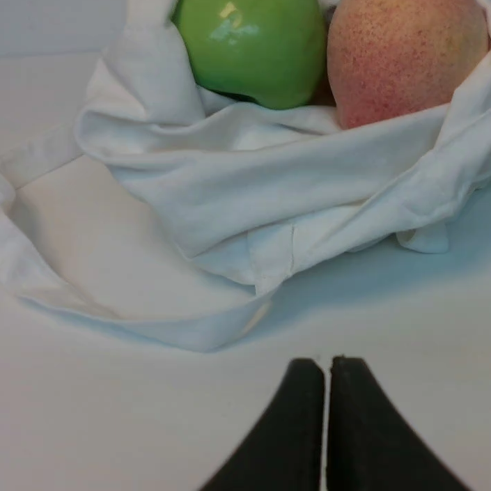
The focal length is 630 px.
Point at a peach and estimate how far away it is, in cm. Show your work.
Location: (408, 46)
Edge pixels: (327, 59), (480, 59)
Size in the image = 480 − 327 = 153 px
True size ≈ 6.9 cm
Depth = focal length × true size / size in the image = 630 × 6.9 / 153 = 28.4 cm
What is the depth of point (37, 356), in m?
0.303
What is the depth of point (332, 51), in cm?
28.8
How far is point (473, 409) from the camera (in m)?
0.272
